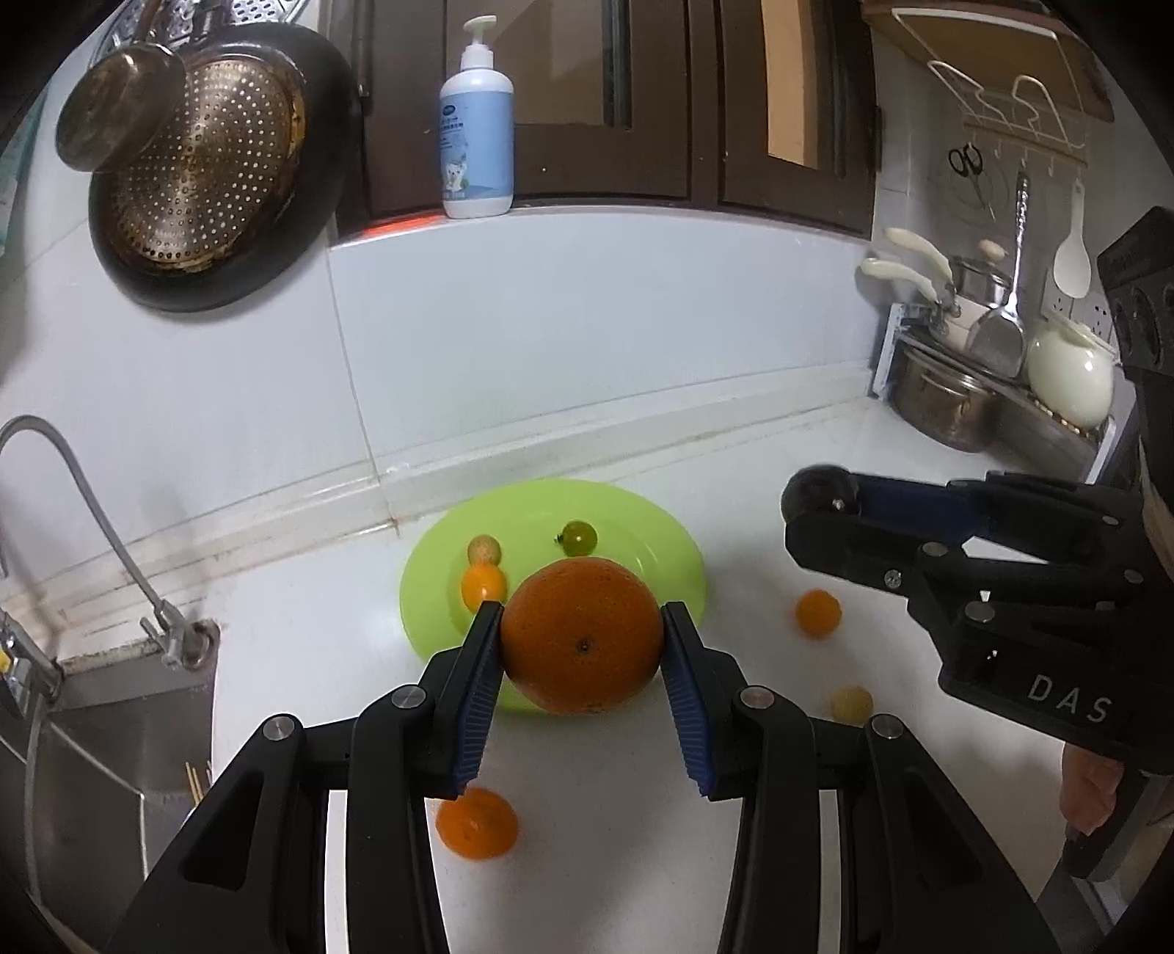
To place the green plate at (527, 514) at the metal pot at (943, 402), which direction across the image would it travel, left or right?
right
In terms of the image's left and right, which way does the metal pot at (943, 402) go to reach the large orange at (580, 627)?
left
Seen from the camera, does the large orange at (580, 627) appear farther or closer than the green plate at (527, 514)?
closer
